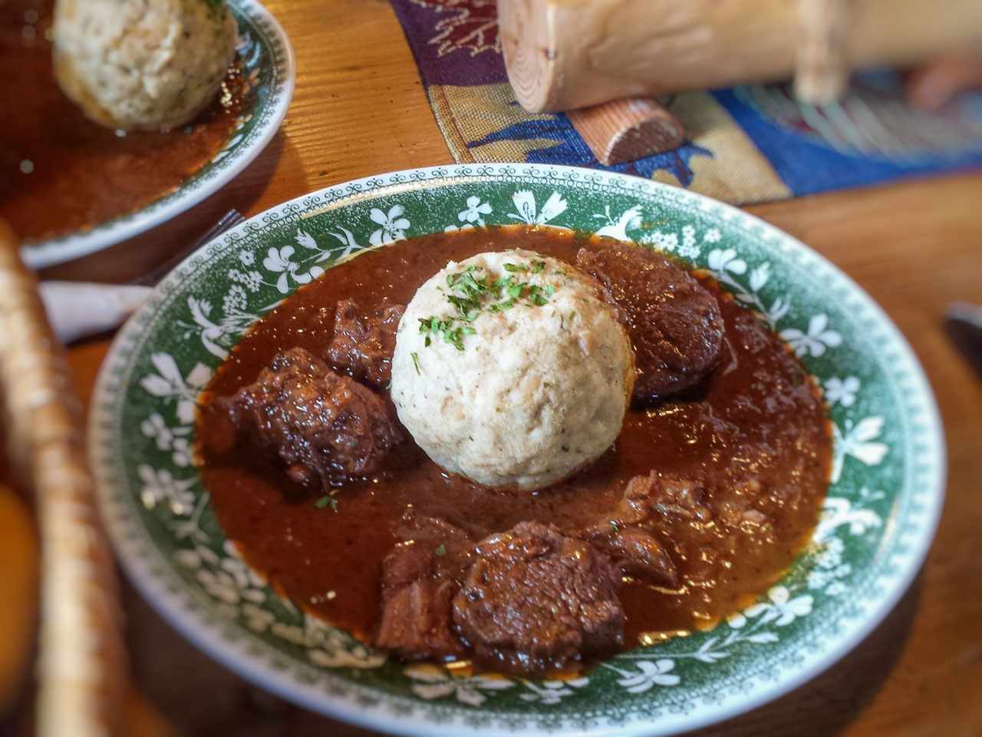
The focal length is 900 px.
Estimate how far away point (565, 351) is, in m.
0.381
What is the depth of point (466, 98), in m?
0.363
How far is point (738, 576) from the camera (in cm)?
40.3
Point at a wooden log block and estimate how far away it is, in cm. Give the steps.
Position in the image: (627, 129)
Edge pixels: (574, 127), (683, 132)
Size in pixels = √((683 − 574)² + (132 − 127)²) = 109 px
Real size ≈ 4.3 cm
Depth = focal length × real size ÷ size in pixels = 900 × 4.3 ÷ 109 = 35.5 cm
